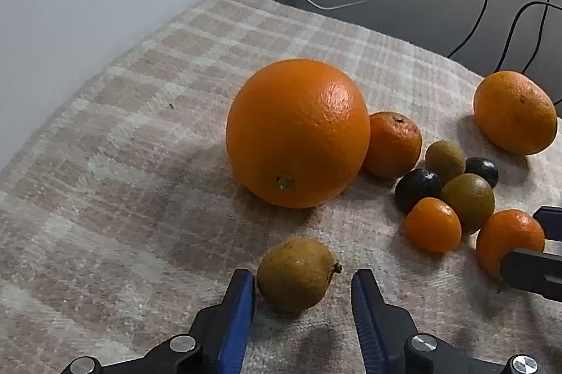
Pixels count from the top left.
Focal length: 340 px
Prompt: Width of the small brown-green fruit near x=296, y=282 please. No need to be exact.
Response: Approximately 3cm.

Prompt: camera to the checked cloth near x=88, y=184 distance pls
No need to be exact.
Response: Approximately 14cm.

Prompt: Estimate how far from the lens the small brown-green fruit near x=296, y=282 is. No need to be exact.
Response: Approximately 11cm.

